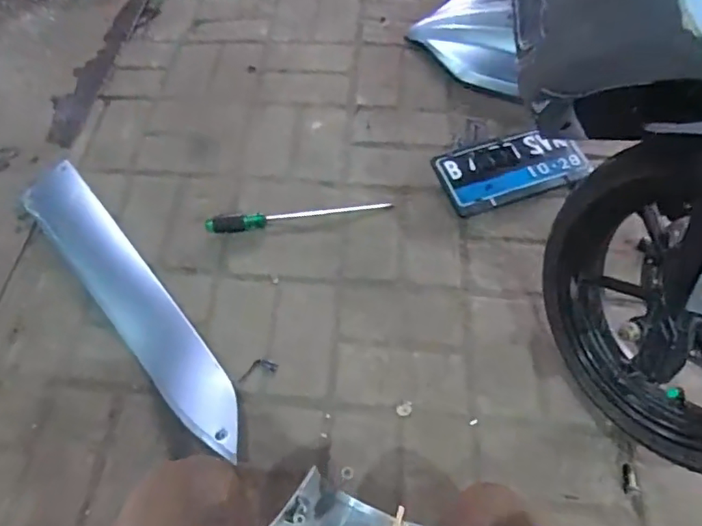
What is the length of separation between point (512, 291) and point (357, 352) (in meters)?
0.279

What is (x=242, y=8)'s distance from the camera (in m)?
1.352

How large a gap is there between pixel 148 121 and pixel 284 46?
1.190 feet

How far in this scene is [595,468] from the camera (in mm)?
768

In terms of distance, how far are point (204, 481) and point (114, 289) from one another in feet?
1.776

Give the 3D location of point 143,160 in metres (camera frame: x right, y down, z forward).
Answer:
(-0.432, -0.213, 1.090)

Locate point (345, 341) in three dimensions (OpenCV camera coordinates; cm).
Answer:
(-1.0, 12.7, 87.1)

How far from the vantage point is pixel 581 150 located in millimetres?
1053

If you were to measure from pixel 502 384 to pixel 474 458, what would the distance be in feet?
0.374

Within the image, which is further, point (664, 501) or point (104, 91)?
point (104, 91)

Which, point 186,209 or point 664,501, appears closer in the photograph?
point 664,501

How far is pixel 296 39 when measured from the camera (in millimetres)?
1270

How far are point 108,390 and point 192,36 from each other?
3.007ft

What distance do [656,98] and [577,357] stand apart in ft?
1.174

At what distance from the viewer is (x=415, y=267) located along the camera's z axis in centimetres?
93.7

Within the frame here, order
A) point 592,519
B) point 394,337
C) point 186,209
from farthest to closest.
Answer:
point 186,209, point 394,337, point 592,519

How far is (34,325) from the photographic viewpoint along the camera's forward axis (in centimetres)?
86.6

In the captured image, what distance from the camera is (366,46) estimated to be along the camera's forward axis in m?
1.250

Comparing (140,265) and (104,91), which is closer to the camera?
(140,265)

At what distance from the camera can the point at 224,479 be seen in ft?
1.506

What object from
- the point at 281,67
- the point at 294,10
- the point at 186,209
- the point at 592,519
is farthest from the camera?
the point at 294,10

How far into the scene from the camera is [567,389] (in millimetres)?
813

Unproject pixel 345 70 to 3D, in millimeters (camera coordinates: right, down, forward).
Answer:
(-14, -433, 1201)
